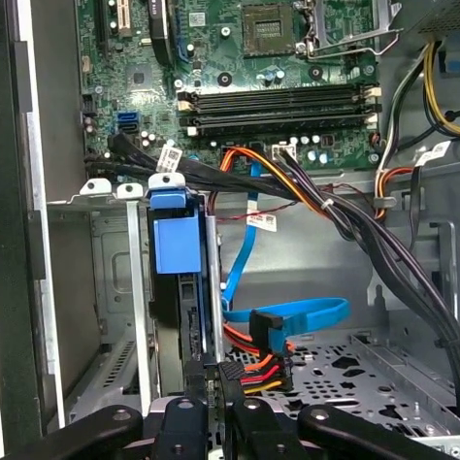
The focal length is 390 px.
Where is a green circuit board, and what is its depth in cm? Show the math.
Pixel: (123, 81)
Edge pixels: (82, 82), (377, 82)
Size in pixels = 377 − 82 = 295 px
Physical size ≈ 24.7 cm
Depth = focal length × physical size ÷ size in pixels = 390 × 24.7 ÷ 295 = 32.7 cm
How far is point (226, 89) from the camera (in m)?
0.323
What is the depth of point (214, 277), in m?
0.196
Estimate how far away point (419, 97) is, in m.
0.324
